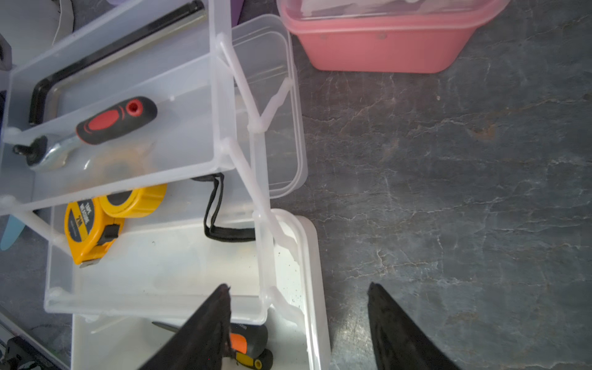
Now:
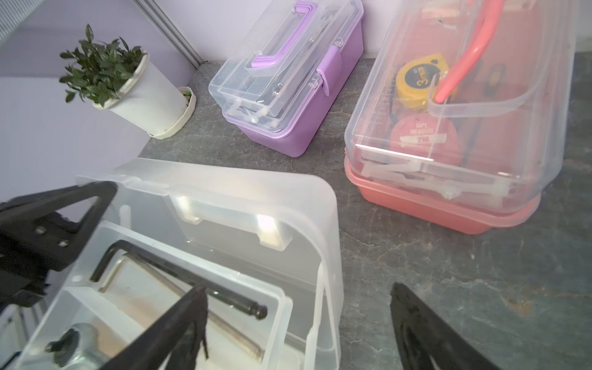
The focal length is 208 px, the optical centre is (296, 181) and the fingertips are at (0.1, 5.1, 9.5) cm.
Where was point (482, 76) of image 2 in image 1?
out of view
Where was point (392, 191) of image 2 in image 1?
[346, 25]
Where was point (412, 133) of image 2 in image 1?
out of view
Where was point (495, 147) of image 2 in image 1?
out of view
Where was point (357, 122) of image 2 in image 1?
out of view
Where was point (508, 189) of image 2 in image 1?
out of view
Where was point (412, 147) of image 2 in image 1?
out of view
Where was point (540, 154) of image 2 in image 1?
out of view
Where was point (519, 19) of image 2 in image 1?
out of view
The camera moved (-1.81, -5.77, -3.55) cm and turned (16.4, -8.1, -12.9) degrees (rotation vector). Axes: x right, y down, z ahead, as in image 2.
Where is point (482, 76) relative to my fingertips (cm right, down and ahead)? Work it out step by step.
Same point in image 1: out of view, so can't triangulate
Depth by eye ≈ 16.0 cm
Right of the camera ≈ 14.4 cm
Down from the camera ≈ -7.5 cm
From the fingertips = (right, down, depth) − fingertips = (14.4, -7.5, 16.0) − (0.1, 5.1, 9.5) = (14.3, -12.6, 6.5) cm
Between the fingers? no
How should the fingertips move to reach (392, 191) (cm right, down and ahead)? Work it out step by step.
Same point in image 1: (346, 25)
Lens distortion: small, but non-square pixels can throw off triangulation
Depth by eye ≈ 20.1 cm
Right of the camera = (x − centre x) × depth / focal length = (392 − 296) × 20.1 / 208 = 9.3 cm
Down from the camera = (y − centre y) × depth / focal length = (191 − 181) × 20.1 / 208 = 1.0 cm
From the fingertips = (right, down, depth) − fingertips = (9.3, 1.0, 20.1) − (0.1, 5.1, 9.5) = (9.2, -4.1, 10.6) cm
Between the fingers? no
